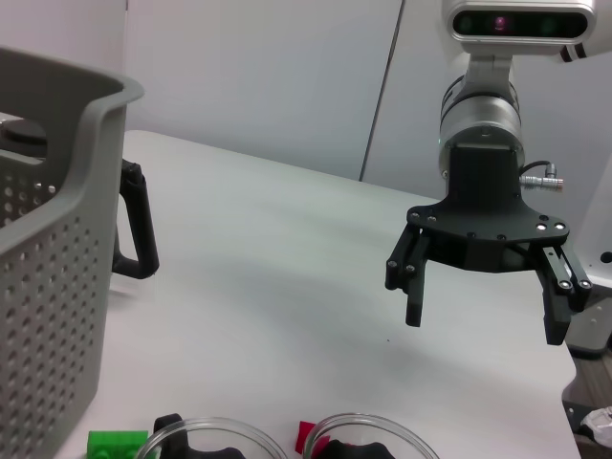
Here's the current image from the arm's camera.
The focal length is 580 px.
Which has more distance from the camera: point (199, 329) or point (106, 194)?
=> Out of point (106, 194) and point (199, 329), the one further from the camera is point (199, 329).
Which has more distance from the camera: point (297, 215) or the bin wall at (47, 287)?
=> Out of the bin wall at (47, 287) and point (297, 215), the one further from the camera is point (297, 215).
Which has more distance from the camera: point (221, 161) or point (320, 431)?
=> Out of point (320, 431) and point (221, 161), the one further from the camera is point (221, 161).
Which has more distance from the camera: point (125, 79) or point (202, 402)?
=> Out of point (202, 402) and point (125, 79), the one further from the camera is point (202, 402).
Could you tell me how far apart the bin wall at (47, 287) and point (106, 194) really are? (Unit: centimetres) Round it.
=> Going straight from the bin wall at (47, 287) to point (106, 194) covers 6 cm.
